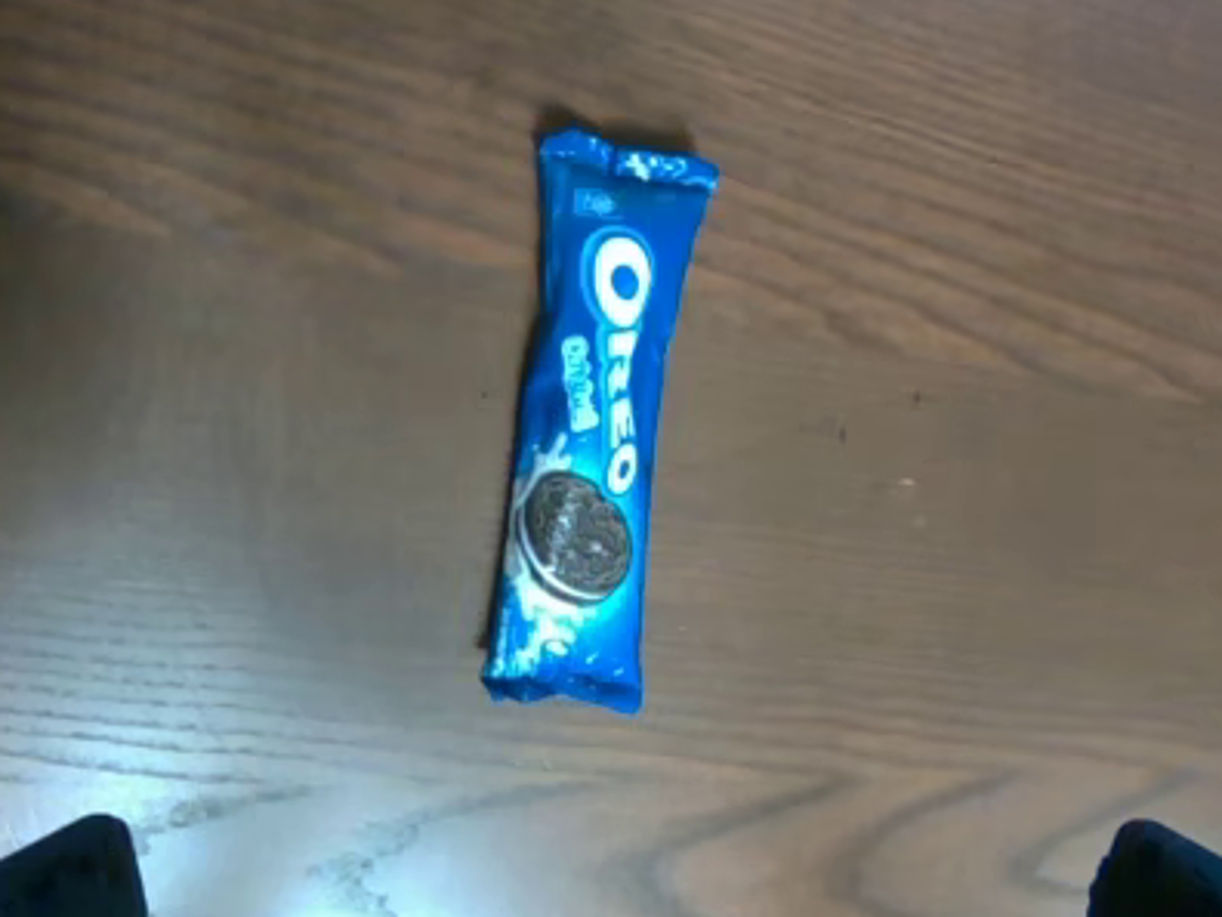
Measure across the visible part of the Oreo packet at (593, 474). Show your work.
Physical size ≈ 19.4 cm
Opposite edges: (568, 696), (630, 150)
Size in the image = sqrt((630 - 568)^2 + (696 - 150)^2) = 550 px
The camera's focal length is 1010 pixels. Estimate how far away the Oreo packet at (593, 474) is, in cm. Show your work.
Depth = focal length * physical size / size in the image = 1010 * 19.4 / 550 = 35.6 cm
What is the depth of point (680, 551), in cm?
39.0
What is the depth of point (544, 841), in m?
0.383
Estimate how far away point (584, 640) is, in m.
0.357
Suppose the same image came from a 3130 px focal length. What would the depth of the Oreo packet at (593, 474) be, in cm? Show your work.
Depth = focal length * physical size / size in the image = 3130 * 19.4 / 550 = 110.4 cm
